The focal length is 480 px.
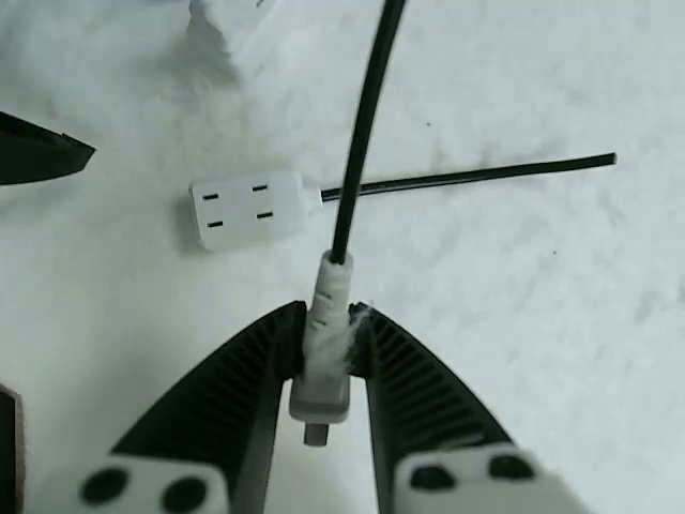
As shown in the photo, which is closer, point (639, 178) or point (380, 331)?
point (380, 331)

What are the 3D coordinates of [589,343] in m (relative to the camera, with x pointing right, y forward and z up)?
(0.113, 0.219, -0.042)

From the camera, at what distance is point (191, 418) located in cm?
9.1

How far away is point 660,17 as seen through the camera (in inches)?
9.06

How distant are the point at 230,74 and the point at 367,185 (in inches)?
3.37

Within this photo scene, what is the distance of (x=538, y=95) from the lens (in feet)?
0.752

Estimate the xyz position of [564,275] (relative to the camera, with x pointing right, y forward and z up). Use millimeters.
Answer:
(103, 222, -12)

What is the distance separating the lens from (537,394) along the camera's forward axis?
0.715 ft

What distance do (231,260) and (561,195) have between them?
6.11 inches

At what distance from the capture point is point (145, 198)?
23.0cm

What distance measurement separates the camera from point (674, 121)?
22.6 centimetres

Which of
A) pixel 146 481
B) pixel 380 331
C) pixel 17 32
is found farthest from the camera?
pixel 17 32

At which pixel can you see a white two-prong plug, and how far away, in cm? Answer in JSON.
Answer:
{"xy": [324, 321], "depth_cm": 12.4}

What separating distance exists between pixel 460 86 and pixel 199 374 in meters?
0.186

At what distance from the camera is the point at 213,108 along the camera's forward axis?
0.233 metres

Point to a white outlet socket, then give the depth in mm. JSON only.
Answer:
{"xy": [252, 211], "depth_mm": 227}

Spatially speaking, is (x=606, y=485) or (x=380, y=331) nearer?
(x=380, y=331)

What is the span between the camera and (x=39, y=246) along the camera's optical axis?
0.228 metres

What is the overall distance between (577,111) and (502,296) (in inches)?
3.66
